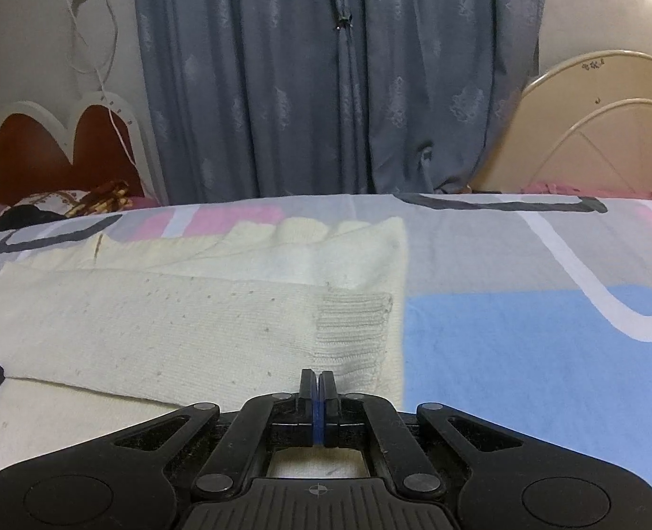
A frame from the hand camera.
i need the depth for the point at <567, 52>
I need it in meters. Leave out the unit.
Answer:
0.878
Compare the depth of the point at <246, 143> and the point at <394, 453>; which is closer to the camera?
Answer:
point at <394, 453>
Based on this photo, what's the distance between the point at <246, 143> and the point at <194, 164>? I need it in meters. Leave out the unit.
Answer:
0.207
